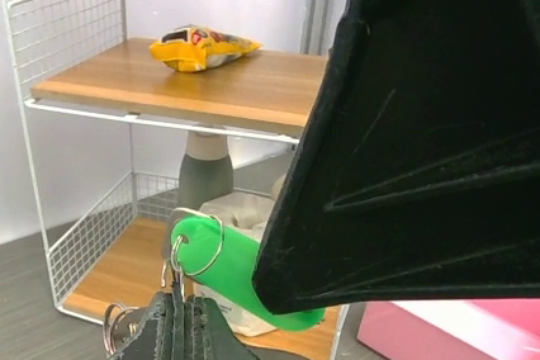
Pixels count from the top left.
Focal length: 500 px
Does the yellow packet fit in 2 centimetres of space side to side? No
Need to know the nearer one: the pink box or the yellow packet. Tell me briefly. The yellow packet is the nearer one.
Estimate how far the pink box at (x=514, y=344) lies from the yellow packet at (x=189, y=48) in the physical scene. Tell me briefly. Estimated: 44.5 centimetres.
